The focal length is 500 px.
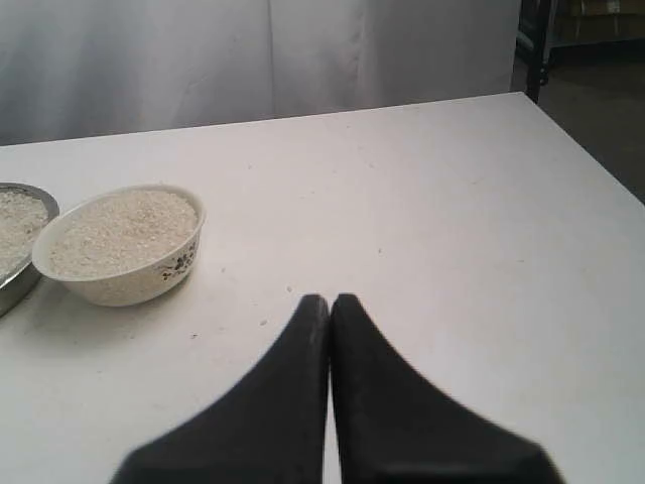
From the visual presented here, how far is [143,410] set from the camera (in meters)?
0.303

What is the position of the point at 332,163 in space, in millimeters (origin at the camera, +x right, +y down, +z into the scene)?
(10, -63, 542)

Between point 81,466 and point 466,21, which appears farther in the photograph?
point 466,21

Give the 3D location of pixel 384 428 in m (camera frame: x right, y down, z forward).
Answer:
(0.008, 0.027, 0.065)

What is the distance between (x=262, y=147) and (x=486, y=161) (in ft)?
0.826

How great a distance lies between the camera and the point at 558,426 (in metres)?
0.274

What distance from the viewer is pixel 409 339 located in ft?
1.091

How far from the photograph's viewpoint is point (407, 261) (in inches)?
15.66

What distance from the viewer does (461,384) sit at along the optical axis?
0.986 ft

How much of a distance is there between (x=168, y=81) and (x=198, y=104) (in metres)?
0.058

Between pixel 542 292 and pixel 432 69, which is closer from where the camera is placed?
pixel 542 292

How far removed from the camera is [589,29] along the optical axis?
257.7 cm

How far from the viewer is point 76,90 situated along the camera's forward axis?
33.04 inches

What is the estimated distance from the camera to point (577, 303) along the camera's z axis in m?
0.348

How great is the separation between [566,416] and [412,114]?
0.432 meters

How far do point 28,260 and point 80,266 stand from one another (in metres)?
0.071

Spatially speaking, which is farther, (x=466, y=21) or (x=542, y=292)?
(x=466, y=21)

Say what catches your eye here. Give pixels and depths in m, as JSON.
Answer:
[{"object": "dark floor", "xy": [595, 132], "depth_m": 1.948}, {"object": "white bowl", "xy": [122, 287], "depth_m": 0.355}]
